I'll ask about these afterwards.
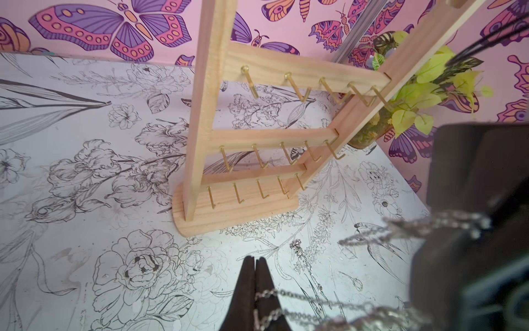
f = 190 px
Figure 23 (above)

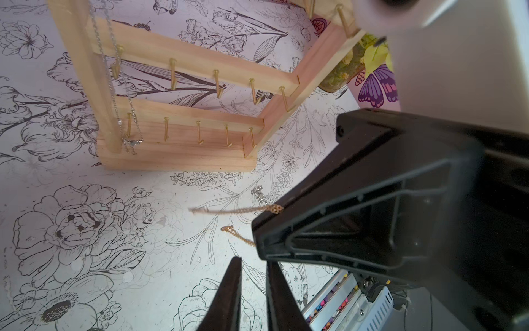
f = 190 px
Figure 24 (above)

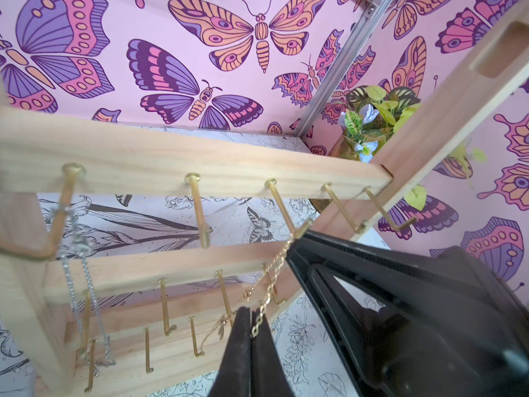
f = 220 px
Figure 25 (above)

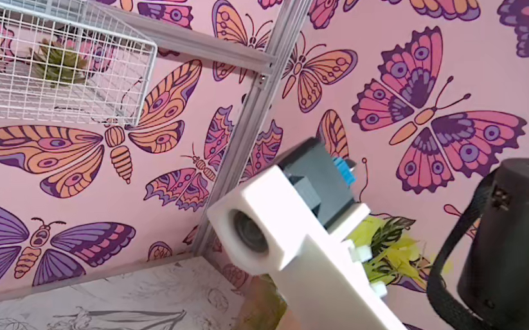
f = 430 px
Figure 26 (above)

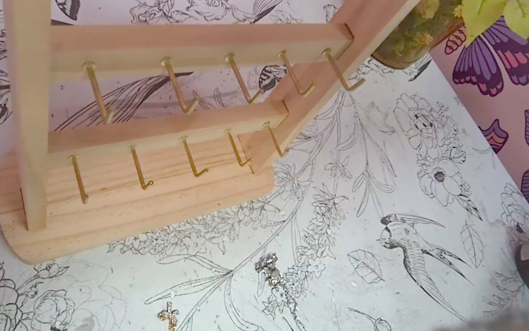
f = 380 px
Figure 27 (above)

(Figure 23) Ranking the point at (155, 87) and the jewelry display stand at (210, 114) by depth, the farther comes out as the point at (155, 87).
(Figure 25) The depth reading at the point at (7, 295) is 0.088 m.
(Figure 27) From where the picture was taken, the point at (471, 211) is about 0.558 m away.
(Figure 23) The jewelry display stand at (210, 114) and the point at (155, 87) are 0.373 m apart.
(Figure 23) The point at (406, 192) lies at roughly 0.572 m from the camera.
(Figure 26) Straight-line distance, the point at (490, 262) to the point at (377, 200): 0.549 m.
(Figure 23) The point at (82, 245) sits 0.253 m from the camera.
